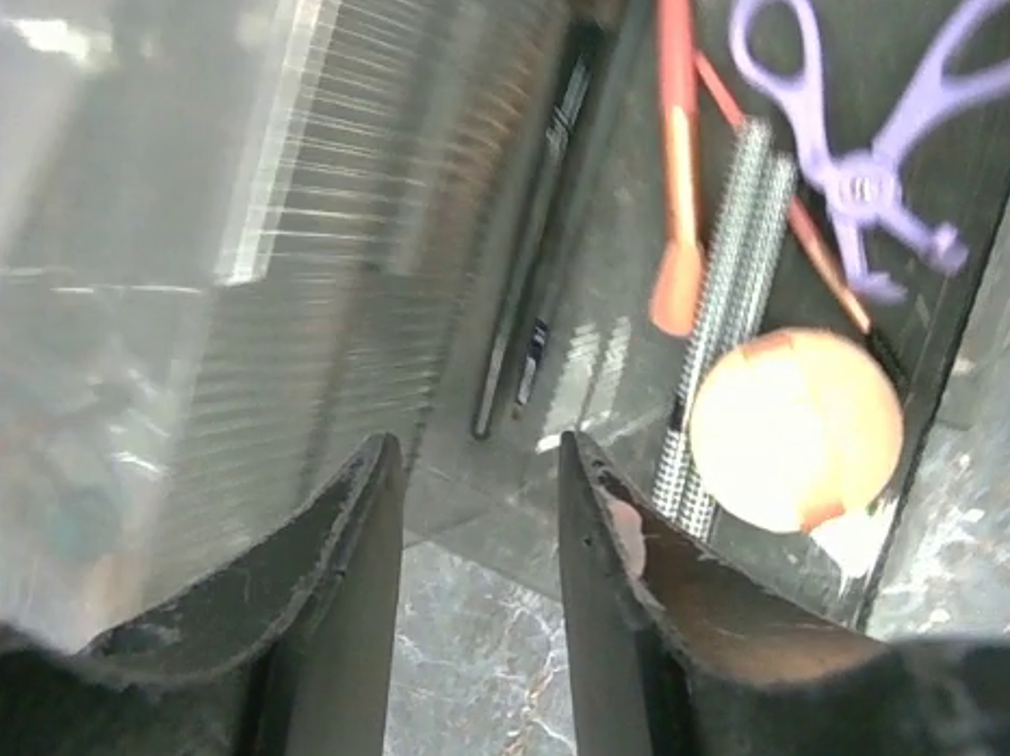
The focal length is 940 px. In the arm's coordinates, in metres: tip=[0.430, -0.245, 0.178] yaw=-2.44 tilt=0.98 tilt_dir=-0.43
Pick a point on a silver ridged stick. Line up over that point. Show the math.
Silver ridged stick: at (750, 295)
Where the gripper would land: (740, 388)
Error right in the picture ≈ 0.000 m
Error up in the picture ≈ 0.026 m
Picture right, in the arm's axes = (cos(yaw), sin(yaw)) = (cos(-2.44), sin(-2.44)) = (-0.764, -0.645)
Picture up, in the arm's axes = (-sin(yaw), cos(yaw)) = (0.645, -0.764)
Move = error right × picture right + error up × picture up = 0.000 × (-0.764, -0.645) + 0.026 × (0.645, -0.764) = (0.017, -0.020) m
Goal = tip + move = (0.430, -0.245) + (0.017, -0.020) = (0.447, -0.265) m
Distance to move = √(0.017² + (-0.020)²) = 0.026 m
Lined up already (within 0.02 m)? 0.026 ≥ 0.02, so no
